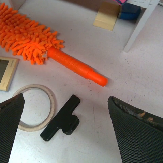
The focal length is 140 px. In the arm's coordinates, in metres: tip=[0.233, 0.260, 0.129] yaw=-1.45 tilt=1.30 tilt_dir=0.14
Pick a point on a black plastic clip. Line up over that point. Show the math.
Black plastic clip: pixel (60, 118)
Where the gripper would land: (70, 116)
Offset right in the image ≈ -0.019 m
Offset up in the image ≈ -0.004 m
Image right, in the arm's axes = (cos(yaw), sin(yaw)) = (cos(-1.45), sin(-1.45)) = (0.121, -0.993)
Image up, in the arm's axes = (-sin(yaw), cos(yaw)) = (0.993, 0.121)
Move = offset right × image right + offset up × image up = -0.019 × (0.121, -0.993) + (-0.004) × (0.993, 0.121) = (-0.006, 0.018) m
New position = tip + move = (0.233, 0.260) + (-0.006, 0.018) = (0.227, 0.278) m
Length of the move = √((-0.006)² + 0.018²) = 0.019 m
Lined up before the move (within 0.02 m)? 0.019 < 0.02, so yes
